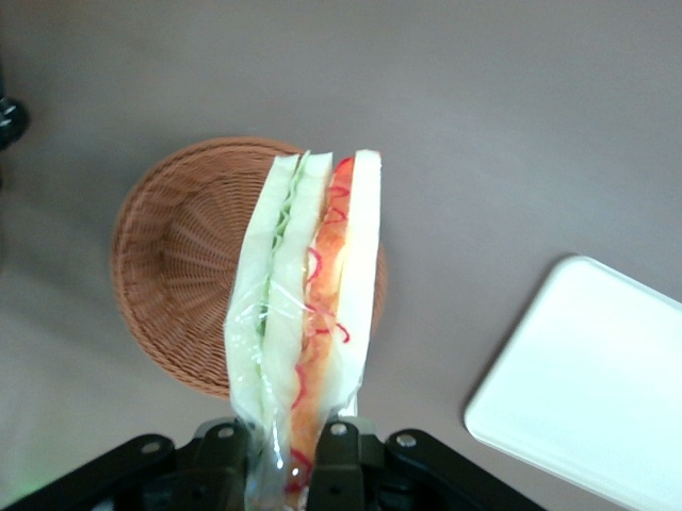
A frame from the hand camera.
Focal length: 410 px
Question: Is the basket near (x=175, y=276) located more distant from the camera compared to the sandwich near (x=309, y=309)?
A. No B. Yes
Answer: B. Yes

Question: How far away does the cream tray near (x=587, y=394) sit from the point where this was shot?
A. 41 inches B. 20 inches
Answer: B. 20 inches

Question: Which is nearer in depth, the spot at pixel (x=392, y=373) or the spot at pixel (x=222, y=81)?
A. the spot at pixel (x=222, y=81) B. the spot at pixel (x=392, y=373)
Answer: A. the spot at pixel (x=222, y=81)

Question: Which is closest to the camera between the spot at pixel (x=232, y=302) and the spot at pixel (x=25, y=356)?
A. the spot at pixel (x=25, y=356) B. the spot at pixel (x=232, y=302)
Answer: B. the spot at pixel (x=232, y=302)

Question: how far away is the sandwich near (x=309, y=309) from the basket near (x=175, y=276)
A. 27 inches B. 5 inches C. 16 inches D. 9 inches
Answer: C. 16 inches

Question: So is the spot at pixel (x=427, y=405) further from the camera than 30 inches, would you say?
A. Yes B. No
Answer: B. No

Question: Tell me how far into the scene the spot at pixel (x=60, y=454) sits, measured from the camera.
A. 36 inches B. 22 inches
Answer: B. 22 inches

